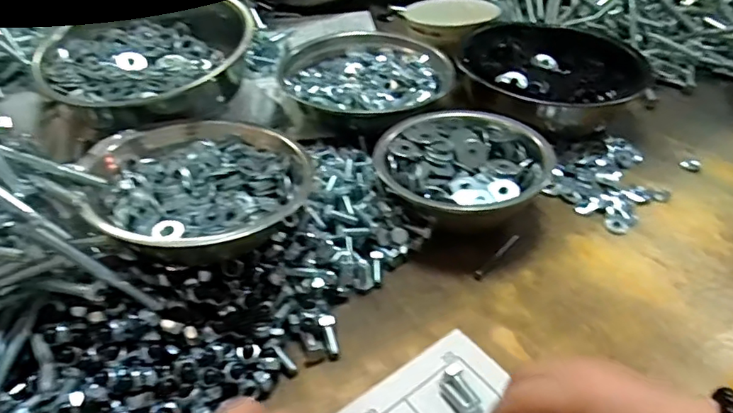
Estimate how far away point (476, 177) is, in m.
0.523
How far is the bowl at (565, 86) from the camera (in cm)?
70.3
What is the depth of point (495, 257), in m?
0.523
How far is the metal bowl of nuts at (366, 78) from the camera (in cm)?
71.0
